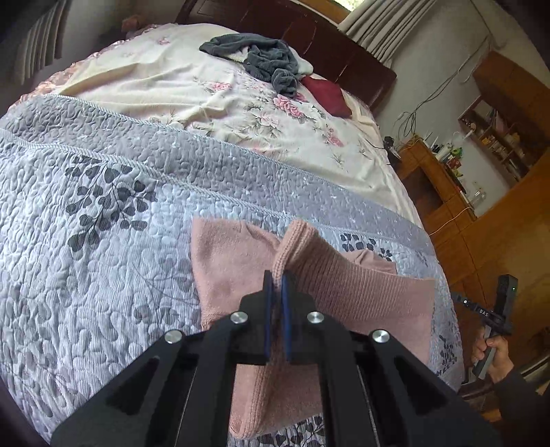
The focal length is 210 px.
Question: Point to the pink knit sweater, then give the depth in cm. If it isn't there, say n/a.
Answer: [233, 261], 31.4 cm

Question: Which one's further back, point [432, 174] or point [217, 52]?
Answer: point [432, 174]

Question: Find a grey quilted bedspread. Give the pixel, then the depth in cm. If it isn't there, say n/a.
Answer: [103, 240], 21.4 cm

